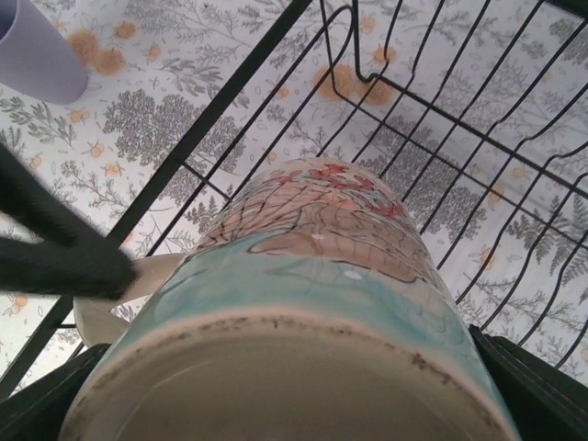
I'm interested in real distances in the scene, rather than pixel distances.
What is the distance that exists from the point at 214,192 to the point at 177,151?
0.502 ft

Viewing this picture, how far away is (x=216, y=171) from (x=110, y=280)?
0.292m

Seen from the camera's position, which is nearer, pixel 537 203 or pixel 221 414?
pixel 221 414

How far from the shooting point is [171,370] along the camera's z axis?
6.4 centimetres

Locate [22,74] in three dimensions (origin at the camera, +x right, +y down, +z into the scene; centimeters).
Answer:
(-24.0, -12.9, 34.5)

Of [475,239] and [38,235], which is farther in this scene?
[475,239]

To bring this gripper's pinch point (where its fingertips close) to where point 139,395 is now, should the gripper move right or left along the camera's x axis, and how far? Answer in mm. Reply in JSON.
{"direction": "left", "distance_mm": 27}

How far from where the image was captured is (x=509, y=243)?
33.5cm

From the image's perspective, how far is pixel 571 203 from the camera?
33.5cm

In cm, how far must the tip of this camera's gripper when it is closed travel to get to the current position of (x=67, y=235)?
6.8

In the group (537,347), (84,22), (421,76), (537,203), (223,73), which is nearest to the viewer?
(537,347)

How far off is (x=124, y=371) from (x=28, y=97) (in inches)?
18.44

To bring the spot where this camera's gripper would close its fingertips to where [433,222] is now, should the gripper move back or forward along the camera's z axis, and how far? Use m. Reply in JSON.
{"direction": "forward", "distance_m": 0.251}

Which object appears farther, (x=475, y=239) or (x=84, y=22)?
(x=84, y=22)

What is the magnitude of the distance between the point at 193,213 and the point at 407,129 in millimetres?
215

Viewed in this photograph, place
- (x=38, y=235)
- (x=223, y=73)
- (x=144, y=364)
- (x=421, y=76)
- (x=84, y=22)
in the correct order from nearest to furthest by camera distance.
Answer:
(x=144, y=364), (x=38, y=235), (x=421, y=76), (x=223, y=73), (x=84, y=22)

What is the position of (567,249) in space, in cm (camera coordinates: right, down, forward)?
(22.9, 2.4, 32.9)

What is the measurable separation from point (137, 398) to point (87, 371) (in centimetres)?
1.9

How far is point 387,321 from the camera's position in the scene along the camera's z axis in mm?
62

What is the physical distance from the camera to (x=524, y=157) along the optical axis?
317 millimetres

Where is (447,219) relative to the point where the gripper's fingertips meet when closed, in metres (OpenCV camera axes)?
(0.133, -0.036, 0.251)

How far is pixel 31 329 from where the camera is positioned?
0.372 m

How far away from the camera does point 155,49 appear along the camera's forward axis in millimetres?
412

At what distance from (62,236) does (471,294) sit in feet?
1.040

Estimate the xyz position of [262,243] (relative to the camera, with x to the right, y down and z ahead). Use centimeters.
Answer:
(-0.6, 0.5, 7.9)

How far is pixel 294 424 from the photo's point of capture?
6.9cm

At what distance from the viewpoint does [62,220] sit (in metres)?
0.104
